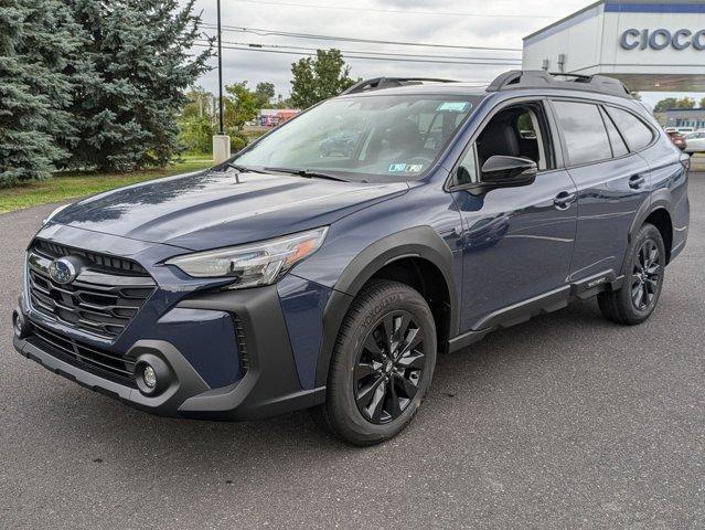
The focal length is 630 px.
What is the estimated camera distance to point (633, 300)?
4.83m

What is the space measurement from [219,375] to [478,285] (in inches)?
61.1

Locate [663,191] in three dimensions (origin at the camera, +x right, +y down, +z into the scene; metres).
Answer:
(2.43, -0.57, 4.88)

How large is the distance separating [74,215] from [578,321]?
12.5ft

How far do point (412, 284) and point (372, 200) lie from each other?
58cm

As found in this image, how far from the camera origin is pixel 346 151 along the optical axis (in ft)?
12.6

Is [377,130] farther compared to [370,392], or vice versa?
[377,130]

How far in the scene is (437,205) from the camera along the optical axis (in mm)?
3168

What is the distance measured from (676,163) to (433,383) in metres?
2.98

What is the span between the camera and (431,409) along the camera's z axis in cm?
347

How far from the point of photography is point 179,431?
3188 mm

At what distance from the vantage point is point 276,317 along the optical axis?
2492 mm

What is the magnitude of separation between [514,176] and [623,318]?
2.11m

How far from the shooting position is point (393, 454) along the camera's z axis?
9.81ft

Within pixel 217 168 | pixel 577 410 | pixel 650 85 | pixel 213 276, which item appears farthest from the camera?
pixel 650 85

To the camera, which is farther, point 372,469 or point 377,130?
point 377,130

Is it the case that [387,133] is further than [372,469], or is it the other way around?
[387,133]

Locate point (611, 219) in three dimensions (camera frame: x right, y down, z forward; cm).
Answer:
(180, -32, 434)

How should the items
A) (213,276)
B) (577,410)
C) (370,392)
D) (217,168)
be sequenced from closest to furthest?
(213,276) → (370,392) → (577,410) → (217,168)

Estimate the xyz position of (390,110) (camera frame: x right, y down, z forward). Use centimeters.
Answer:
(23, -96, 391)

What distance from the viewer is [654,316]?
5.22 m

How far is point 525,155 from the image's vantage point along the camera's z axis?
12.9ft

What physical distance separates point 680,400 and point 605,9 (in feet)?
69.5
